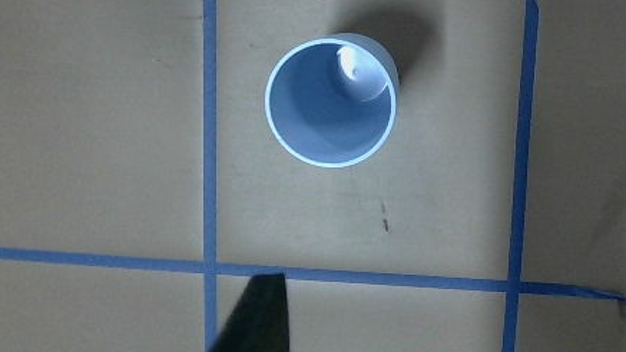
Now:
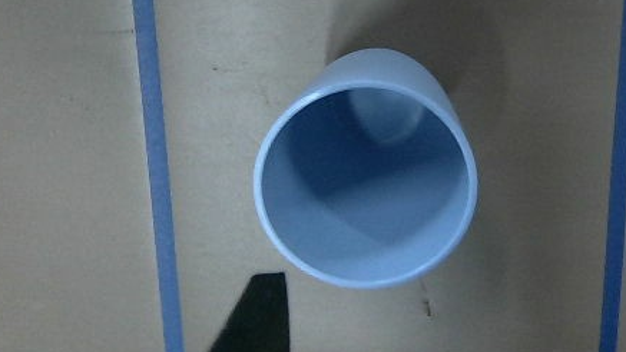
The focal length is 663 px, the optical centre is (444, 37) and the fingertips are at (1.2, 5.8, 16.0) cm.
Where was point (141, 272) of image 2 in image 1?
[192, 183]
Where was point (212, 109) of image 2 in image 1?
[248, 72]
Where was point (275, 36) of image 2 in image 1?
[292, 26]
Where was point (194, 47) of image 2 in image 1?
[239, 30]
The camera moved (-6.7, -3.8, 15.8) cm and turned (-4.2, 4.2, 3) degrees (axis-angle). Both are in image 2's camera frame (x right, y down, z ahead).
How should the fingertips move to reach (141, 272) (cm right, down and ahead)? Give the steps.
Match in image 1: (192, 183)
Lens distortion: small
Corrected for the turn = (192, 183) rotated by (4.2, -4.2, -3) degrees = (146, 151)
Shift in y = 151 − 272 = -121 px
Pixels from centre = 151 − 37 = 114 px
Depth = (focal length × move down − pixels from centre × move ahead) / shift = (663 × (-3.8) − 114 × 15.8) / (-121) = (-2519.4 − 1801.2) / (-121) = -4320.6 / (-121) = 35.7 cm
Right of the camera = (x − centre x) × depth / focal length = (141 − 444) × 35.7 / 663 = -16.3 cm
Down from the camera = (y − centre y) × depth / focal length = (272 − 37) × 35.7 / 663 = 12.7 cm
Offset = (right, down, depth) − fingertips = (-16.3, 12.7, 35.7) − (1.2, 5.8, 16.0) = (-17.5, 6.9, 19.7) cm
Would closing now pinch that exact spot? no
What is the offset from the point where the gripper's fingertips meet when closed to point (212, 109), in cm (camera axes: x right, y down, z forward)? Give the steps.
Match in image 1: (248, 72)
Lens distortion: small
Corrected for the turn = (248, 72) rotated by (4.2, -4.2, -3) degrees = (195, 35)
Shift in y = 35 − 109 = -74 px
Pixels from centre = 35 − 37 = -2 px
Depth = (focal length × move down − pixels from centre × move ahead) / shift = (663 × (-3.8) − (-2) × 15.8) / (-74) = (-2519.4 − (-31.6)) / (-74) = -2487.8 / (-74) = 33.6 cm
Right of the camera = (x − centre x) × depth / focal length = (212 − 444) × 33.6 / 663 = -11.8 cm
Down from the camera = (y − centre y) × depth / focal length = (109 − 37) × 33.6 / 663 = 3.6 cm
Offset = (right, down, depth) − fingertips = (-11.8, 3.6, 33.6) − (1.2, 5.8, 16.0) = (-13.0, -2.2, 17.6) cm
Would closing now pinch that exact spot? no
